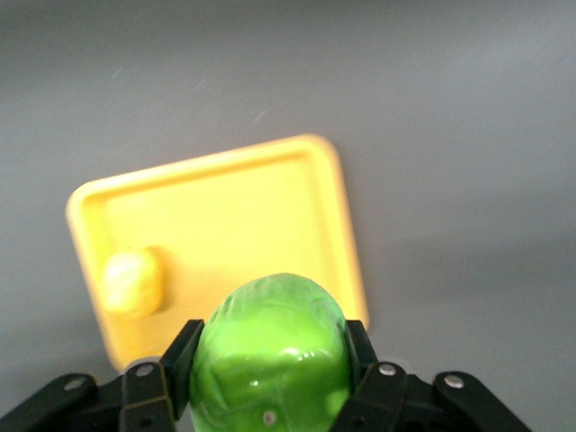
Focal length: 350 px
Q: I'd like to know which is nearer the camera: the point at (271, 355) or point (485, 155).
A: the point at (271, 355)
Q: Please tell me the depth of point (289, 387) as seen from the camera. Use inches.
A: approx. 4.5in
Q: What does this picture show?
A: It shows a black gripper holding a glossy green object near a yellow tray that has a small yellow object in it, on a grey surface.
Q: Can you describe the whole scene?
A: A black gripper is holding a shiny, rounded green object at the bottom of the view. Beyond it, a yellow tray with rounded corners lies on a plain grey surface, with a small rounded yellow object on its left side. The image is somewhat blurry.
